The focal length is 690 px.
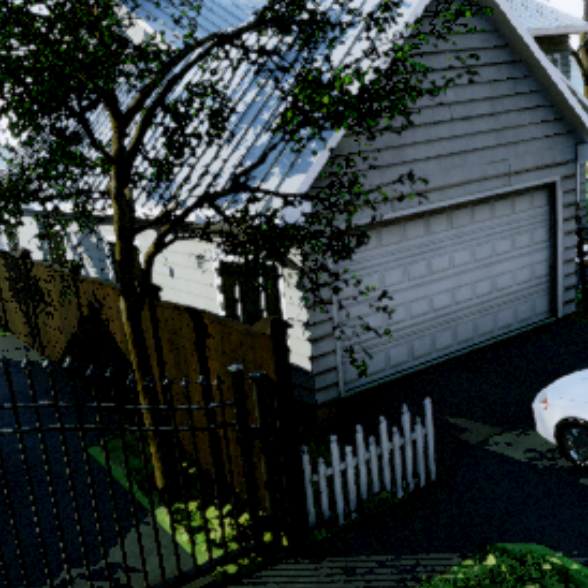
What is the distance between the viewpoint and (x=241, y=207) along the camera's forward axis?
9.68 m

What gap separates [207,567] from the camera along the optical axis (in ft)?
23.5

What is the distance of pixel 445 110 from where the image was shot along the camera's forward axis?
10.9 m

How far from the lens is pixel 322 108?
17.9 ft

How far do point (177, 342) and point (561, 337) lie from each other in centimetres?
685

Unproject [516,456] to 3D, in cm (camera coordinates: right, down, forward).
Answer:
(282, 213, 957)

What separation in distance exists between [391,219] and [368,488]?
4050mm

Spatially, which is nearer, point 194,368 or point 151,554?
point 151,554

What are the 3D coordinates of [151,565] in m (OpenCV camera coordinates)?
(-1.62, 3.03, 7.47)

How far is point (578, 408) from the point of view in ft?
29.3

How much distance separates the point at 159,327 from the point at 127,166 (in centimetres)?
244

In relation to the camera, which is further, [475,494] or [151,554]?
[475,494]

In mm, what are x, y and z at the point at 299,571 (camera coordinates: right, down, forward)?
(11, 2945, 7338)

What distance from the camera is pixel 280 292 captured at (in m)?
10.4

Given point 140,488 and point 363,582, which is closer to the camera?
point 363,582

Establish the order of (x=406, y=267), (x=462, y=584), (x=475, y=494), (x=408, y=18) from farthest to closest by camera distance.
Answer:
(x=406, y=267)
(x=408, y=18)
(x=475, y=494)
(x=462, y=584)

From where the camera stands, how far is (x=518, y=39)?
11.3 metres

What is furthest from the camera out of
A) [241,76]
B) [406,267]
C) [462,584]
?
[241,76]

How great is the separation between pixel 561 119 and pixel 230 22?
9.51 meters

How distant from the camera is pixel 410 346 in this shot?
11337mm

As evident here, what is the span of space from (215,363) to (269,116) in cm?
441

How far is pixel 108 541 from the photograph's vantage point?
25.9ft

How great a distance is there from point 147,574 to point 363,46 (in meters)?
7.67
